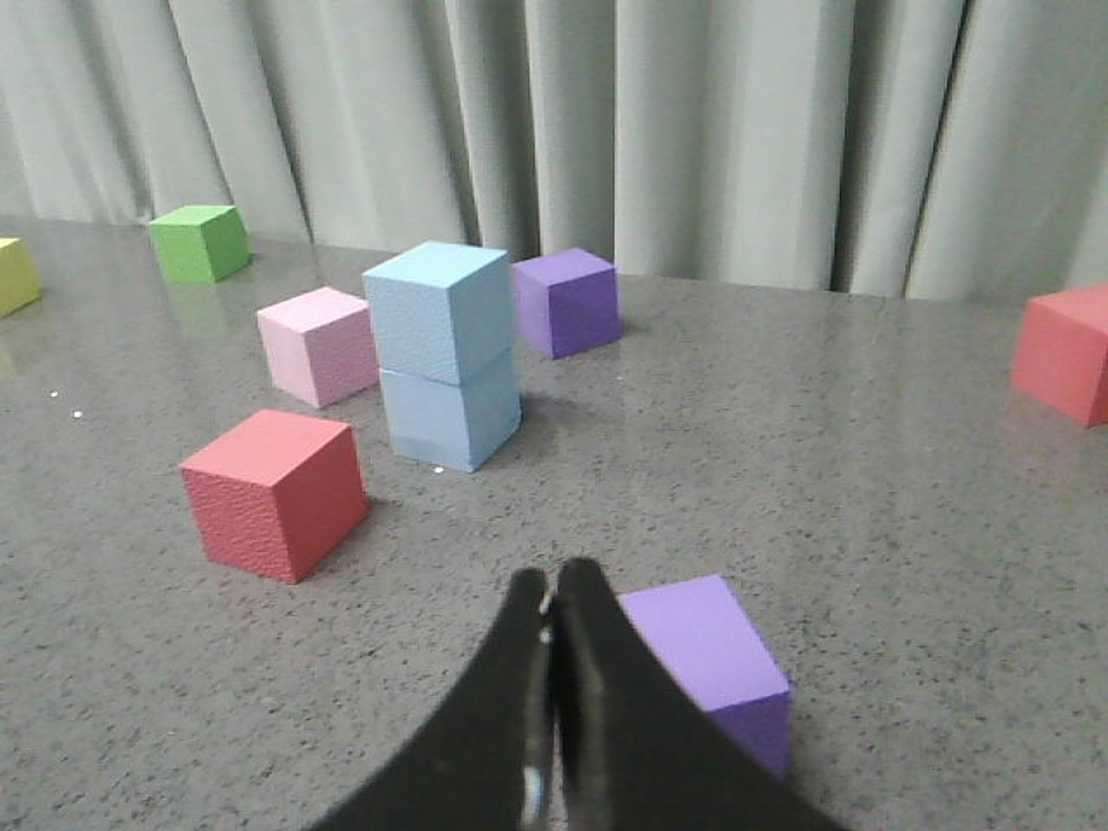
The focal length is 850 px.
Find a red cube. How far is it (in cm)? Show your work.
Pixel: (1060, 364)
Endpoints: (1059, 293), (1059, 409)
Apparent span = 409 - 293 = 116 px
Actual span ≈ 7.1 cm
Distance = focal length * actual span / apparent span = 850 * 7.1 / 116 = 52.0 cm
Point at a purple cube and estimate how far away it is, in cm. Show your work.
Pixel: (566, 295)
Endpoints: (559, 253), (576, 352)
Apparent span = sqrt((576 - 559)^2 + (352 - 253)^2) = 100 px
Actual span ≈ 7.9 cm
Distance = focal length * actual span / apparent span = 850 * 7.9 / 100 = 67.2 cm
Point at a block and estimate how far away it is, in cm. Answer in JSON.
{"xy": [274, 489], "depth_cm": 41.1}
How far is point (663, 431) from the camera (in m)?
0.541
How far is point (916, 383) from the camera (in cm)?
57.2
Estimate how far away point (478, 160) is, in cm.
81.6
